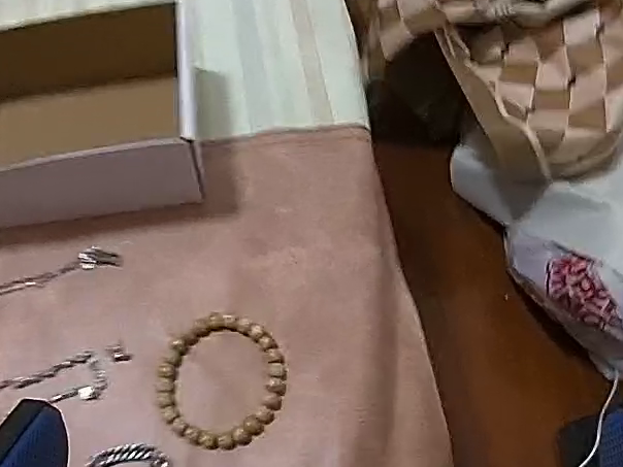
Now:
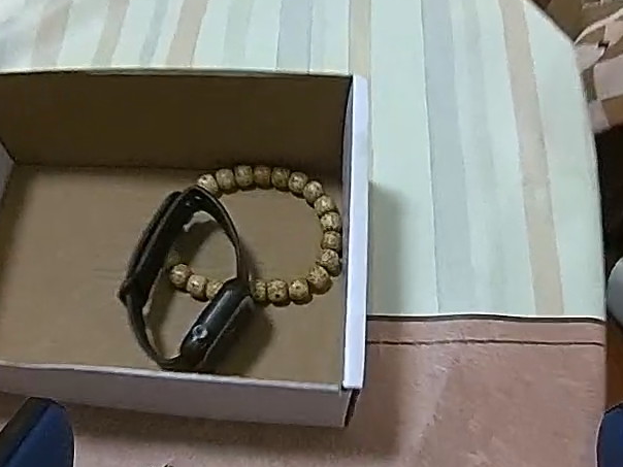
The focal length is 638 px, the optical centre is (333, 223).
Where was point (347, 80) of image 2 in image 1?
[174, 4]
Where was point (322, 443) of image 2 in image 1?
[187, 215]
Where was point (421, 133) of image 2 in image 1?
[232, 38]
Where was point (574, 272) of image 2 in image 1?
[339, 100]
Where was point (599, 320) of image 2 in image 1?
[361, 127]
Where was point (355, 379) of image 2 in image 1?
[185, 136]
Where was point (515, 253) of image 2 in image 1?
[297, 94]
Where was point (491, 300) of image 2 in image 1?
[284, 121]
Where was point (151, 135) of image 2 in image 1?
[65, 62]
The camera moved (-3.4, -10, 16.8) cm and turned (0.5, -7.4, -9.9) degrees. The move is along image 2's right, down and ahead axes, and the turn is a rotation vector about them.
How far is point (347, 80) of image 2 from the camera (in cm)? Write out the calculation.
Same point in image 1: (174, 4)
Lens distortion: too large to triangulate
Estimated depth ≈ 23.9 cm
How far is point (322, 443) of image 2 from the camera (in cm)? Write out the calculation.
Same point in image 1: (187, 215)
Lens distortion: too large to triangulate
Estimated depth ≈ 24.0 cm
